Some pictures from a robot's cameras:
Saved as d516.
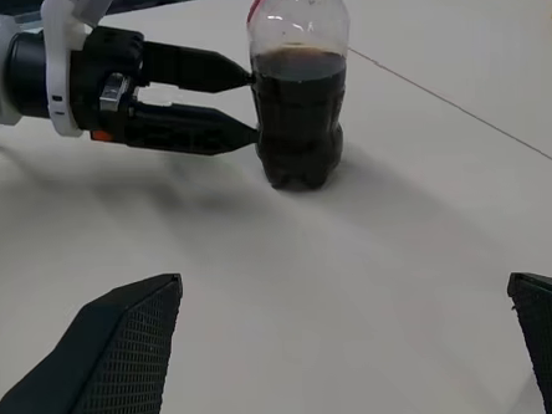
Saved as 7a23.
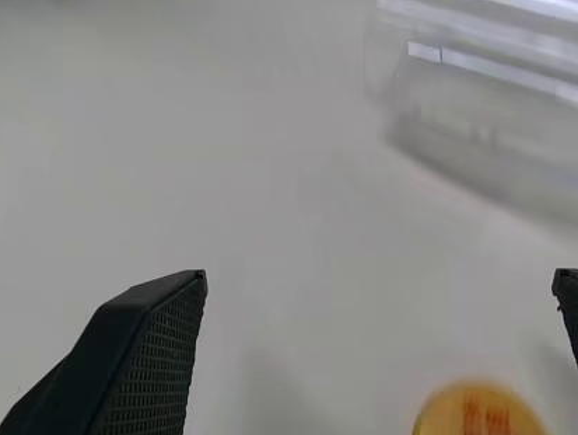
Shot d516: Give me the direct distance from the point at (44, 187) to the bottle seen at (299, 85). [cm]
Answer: roughly 19.8 centimetres
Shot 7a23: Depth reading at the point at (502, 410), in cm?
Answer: It's roughly 12.4 centimetres from the lens.
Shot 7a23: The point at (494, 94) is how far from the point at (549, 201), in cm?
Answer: ~5.4 centimetres
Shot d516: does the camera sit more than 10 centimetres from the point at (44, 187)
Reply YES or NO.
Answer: YES
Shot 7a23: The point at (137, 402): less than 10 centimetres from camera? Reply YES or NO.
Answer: YES
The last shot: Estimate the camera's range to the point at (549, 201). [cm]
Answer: 17.8 centimetres from the camera.
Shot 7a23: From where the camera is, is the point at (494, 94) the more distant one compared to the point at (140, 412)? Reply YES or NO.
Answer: YES
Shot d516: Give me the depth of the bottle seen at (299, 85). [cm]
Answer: The depth is 29.1 centimetres.
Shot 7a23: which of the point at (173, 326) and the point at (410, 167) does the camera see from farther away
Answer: The point at (410, 167) is more distant.
